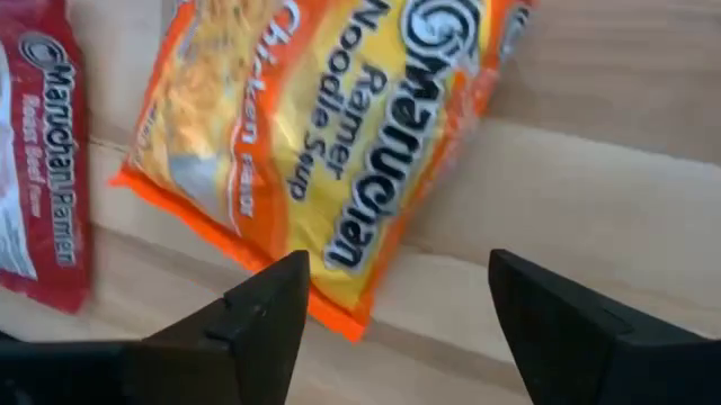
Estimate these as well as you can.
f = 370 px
Does a push to the left in the image carry the orange packet located at (327, 124) toward or away from the maroon packet located at (41, 214)?
toward
Which way should I slide the picture under the crop box to centre the maroon packet located at (41, 214), right or left?
right
With y measured upward from the image's bottom edge, is the y of the maroon packet located at (41, 214) less than the y of the orange packet located at (327, 124)?
yes
